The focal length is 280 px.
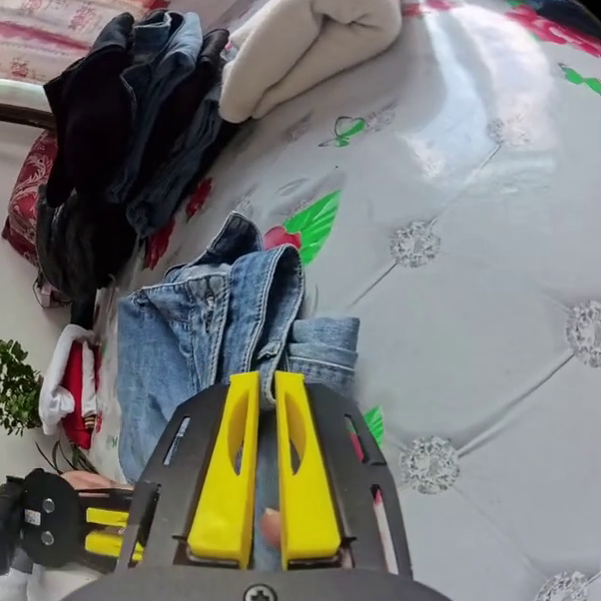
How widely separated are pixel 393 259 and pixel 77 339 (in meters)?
0.898

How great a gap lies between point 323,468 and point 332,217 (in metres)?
0.203

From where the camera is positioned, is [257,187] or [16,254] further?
[16,254]

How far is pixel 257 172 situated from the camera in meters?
0.346

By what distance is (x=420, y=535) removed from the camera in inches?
4.46

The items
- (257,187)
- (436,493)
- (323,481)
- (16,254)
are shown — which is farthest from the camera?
(16,254)

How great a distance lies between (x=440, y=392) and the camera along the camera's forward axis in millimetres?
142

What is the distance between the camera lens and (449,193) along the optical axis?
0.177 meters

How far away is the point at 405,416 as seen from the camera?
148mm

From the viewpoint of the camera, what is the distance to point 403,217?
0.635ft

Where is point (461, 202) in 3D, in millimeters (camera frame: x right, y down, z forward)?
(104, -69, 170)

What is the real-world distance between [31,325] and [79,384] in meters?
0.892

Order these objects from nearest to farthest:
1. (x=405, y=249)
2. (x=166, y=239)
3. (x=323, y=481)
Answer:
(x=323, y=481) → (x=405, y=249) → (x=166, y=239)

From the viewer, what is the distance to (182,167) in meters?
0.443

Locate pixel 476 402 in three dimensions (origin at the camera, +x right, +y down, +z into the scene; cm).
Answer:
(9.5, 4.6, 12.8)

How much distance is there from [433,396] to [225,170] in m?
0.412

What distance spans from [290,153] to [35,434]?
5.006 ft

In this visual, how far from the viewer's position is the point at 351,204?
0.747 feet

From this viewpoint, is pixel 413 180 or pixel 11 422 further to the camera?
pixel 11 422

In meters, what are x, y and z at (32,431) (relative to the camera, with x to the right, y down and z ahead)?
(-1.258, 0.527, 0.829)

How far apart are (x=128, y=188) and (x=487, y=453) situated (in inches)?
22.80

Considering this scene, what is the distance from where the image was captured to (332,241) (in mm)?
226

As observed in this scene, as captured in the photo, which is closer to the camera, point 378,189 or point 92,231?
point 378,189
